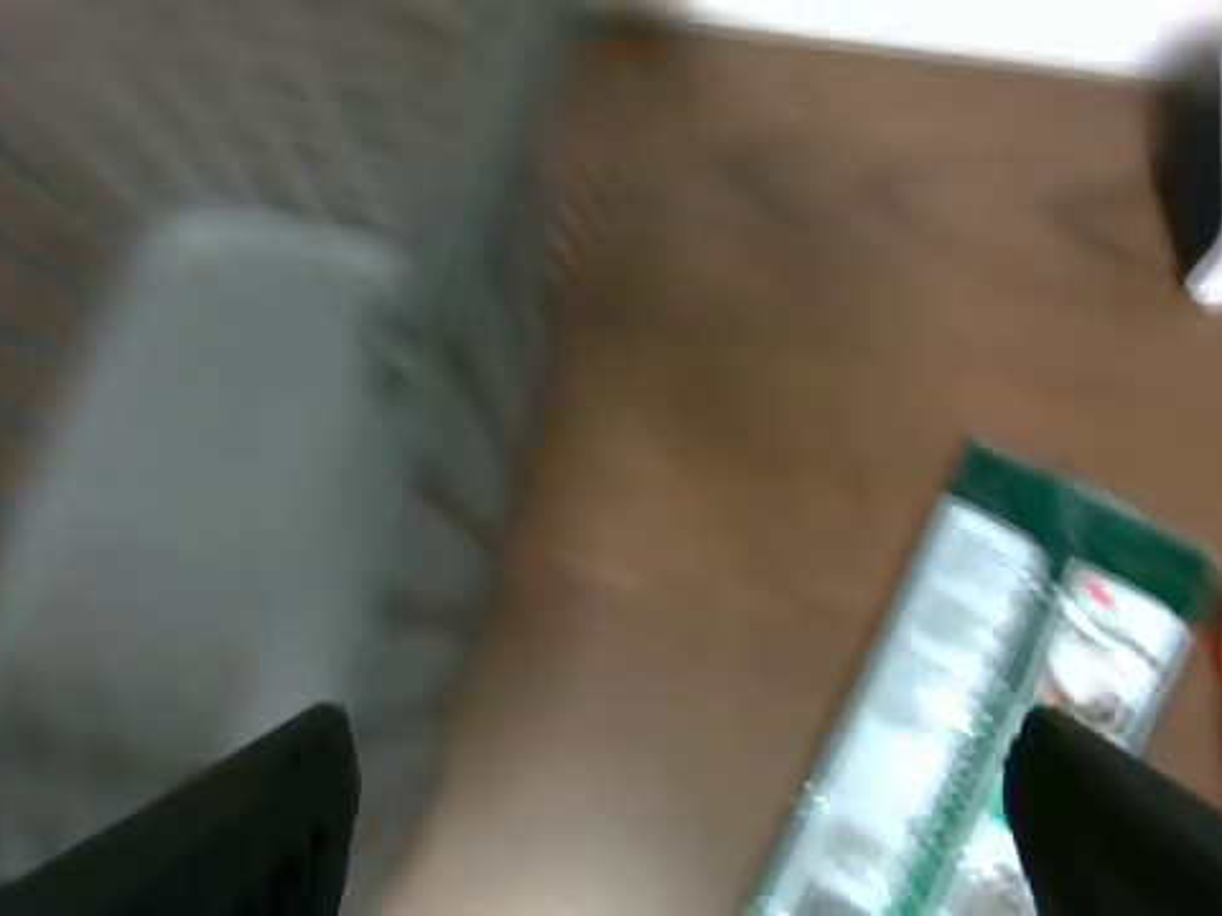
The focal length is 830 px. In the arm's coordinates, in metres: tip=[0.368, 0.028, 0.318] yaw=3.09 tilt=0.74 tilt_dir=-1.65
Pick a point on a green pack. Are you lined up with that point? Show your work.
Green pack: pixel (1050, 609)
Where the gripper would land if lowered straight down: (651, 710)
Error right in the picture ≈ 0.203 m
Error up in the picture ≈ 0.051 m
Picture right, in the arm's axes = (cos(yaw), sin(yaw)) = (cos(3.09), sin(3.09)) = (-0.999, 0.052)
Picture up, in the arm's axes = (-sin(yaw), cos(yaw)) = (-0.052, -0.999)
Move = error right * picture right + error up * picture up = 0.203 * (-0.999, 0.052) + 0.051 * (-0.052, -0.999) = (-0.205, -0.040) m
Goal = tip + move = (0.368, 0.028) + (-0.205, -0.040) = (0.163, -0.012) m
Length of the move = sqrt((-0.205)^2 + (-0.040)^2) = 0.209 m
Lined up (within 0.02 m)? 0.209 >= 0.02, so no
